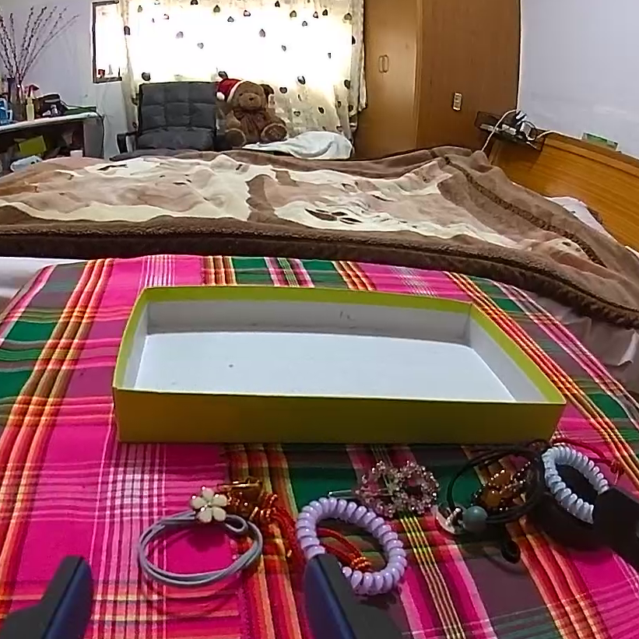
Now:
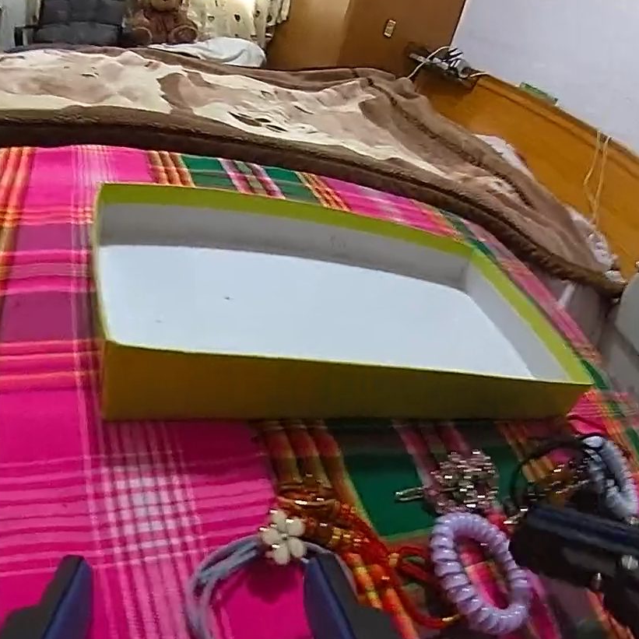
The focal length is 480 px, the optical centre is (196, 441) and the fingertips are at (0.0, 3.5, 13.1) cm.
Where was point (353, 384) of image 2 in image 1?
[309, 413]
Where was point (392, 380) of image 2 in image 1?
[347, 408]
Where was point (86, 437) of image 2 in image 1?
[105, 451]
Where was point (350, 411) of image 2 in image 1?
[310, 438]
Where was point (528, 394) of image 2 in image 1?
[496, 416]
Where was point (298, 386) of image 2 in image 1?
[259, 416]
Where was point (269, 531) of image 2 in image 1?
[197, 499]
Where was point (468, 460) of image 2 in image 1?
[400, 468]
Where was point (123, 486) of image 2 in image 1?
[120, 478]
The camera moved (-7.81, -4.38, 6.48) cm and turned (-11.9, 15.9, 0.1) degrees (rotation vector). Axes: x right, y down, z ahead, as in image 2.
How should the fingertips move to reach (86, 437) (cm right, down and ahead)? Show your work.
Match in image 1: (105, 451)
Lens distortion: small
Corrected for the turn = (105, 451) rotated by (11.9, -15.9, -0.1) degrees = (-49, 346)
Parallax in x = -49 - 86 = -135 px
Pixels from centre = -49 - 196 = -245 px
Depth = (focal length * move right - pixels from centre * move ahead) / parallax = (480 * (-7.81) - (-245) * 6.48) / (-135) = (-3748.8 - (-1587.6)) / (-135) = -2161.2 / (-135) = 16.0 cm
Right of the camera = (x - centre x) * depth / focal length = (86 - 196) * 16.0 / 480 = -3.7 cm
Down from the camera = (y - centre y) * depth / focal length = (437 - 441) * 16.0 / 480 = -0.1 cm
Offset = (right, down, depth) - fingertips = (-3.7, -0.1, 16.0) - (0.0, 3.5, 13.1) = (-3.7, -3.6, 2.9) cm
Between the fingers? no
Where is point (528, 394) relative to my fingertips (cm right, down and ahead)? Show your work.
Match in image 1: (496, 416)
Lens distortion: too large to triangulate
Estimated depth ~ 20.4 cm
Right of the camera ~ 17.2 cm
Down from the camera ~ -2.5 cm
Offset = (right, down, depth) - fingertips = (17.2, -2.5, 20.4) - (0.0, 3.5, 13.1) = (17.2, -6.0, 7.3) cm
Between the fingers? no
